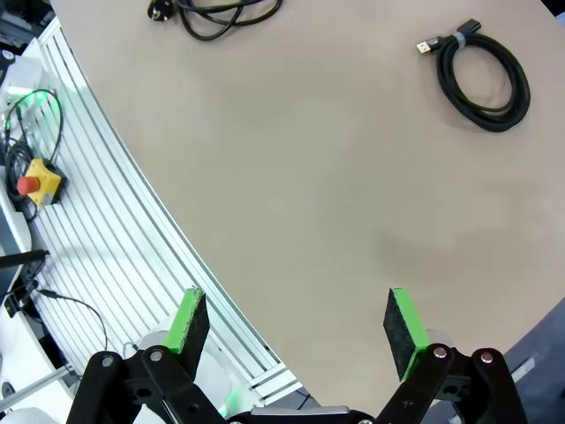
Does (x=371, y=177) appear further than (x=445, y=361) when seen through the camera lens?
Yes

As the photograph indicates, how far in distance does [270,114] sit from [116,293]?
469 mm

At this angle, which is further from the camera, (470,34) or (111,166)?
(111,166)

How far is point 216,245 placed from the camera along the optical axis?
14.37 inches

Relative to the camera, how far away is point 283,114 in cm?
34.4

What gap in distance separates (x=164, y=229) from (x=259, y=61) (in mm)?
333

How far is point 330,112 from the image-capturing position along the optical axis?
33.5 cm

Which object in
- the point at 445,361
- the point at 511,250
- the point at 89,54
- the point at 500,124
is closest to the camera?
the point at 445,361

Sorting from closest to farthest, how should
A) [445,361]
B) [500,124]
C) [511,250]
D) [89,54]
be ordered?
1. [445,361]
2. [500,124]
3. [511,250]
4. [89,54]

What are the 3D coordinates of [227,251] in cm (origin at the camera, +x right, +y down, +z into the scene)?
(-6.5, 3.6, 36.3)

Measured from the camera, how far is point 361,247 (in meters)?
0.338

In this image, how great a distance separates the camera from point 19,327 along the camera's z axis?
0.577 metres

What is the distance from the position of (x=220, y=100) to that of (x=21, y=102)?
0.608 m

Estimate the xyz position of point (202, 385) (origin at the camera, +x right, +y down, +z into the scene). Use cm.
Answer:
(-13.7, 28.0, 48.3)

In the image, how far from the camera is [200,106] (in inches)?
14.19

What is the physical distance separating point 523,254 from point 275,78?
0.358m

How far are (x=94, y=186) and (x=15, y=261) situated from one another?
0.226 meters

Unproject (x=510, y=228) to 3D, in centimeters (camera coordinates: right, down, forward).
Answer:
(26.1, 1.0, 30.5)

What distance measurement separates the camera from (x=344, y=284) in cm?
34.3

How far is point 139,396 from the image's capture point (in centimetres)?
9.1

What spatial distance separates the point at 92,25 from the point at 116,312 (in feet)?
1.762

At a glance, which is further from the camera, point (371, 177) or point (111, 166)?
point (111, 166)

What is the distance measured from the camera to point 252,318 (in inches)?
14.29
